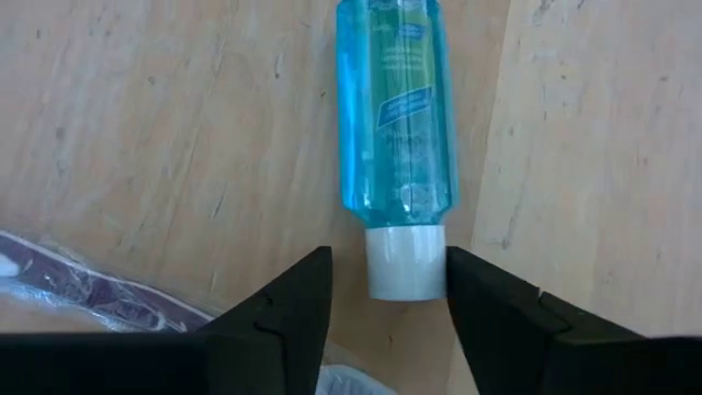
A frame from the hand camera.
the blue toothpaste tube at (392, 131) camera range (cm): 9
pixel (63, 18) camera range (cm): 10
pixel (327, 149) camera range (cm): 11
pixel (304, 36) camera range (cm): 11
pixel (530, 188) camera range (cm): 12
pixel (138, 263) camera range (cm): 10
